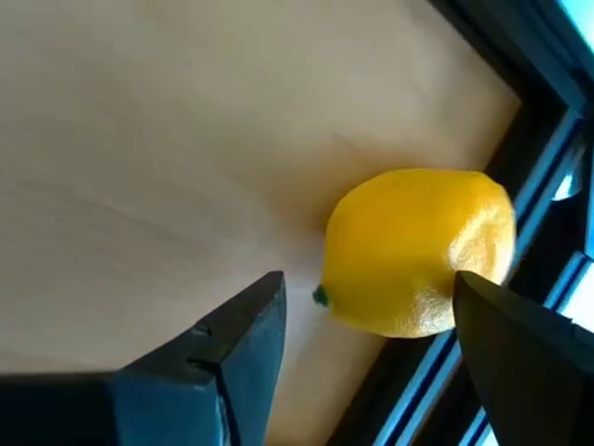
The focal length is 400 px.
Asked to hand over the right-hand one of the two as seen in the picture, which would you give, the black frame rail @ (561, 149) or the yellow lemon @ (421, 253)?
the black frame rail
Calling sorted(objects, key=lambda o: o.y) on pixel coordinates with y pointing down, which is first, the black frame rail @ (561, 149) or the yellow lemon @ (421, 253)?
the black frame rail
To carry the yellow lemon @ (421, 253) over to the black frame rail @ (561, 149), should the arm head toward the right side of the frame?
yes
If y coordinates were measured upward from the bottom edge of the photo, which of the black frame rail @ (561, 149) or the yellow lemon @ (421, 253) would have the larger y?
the black frame rail
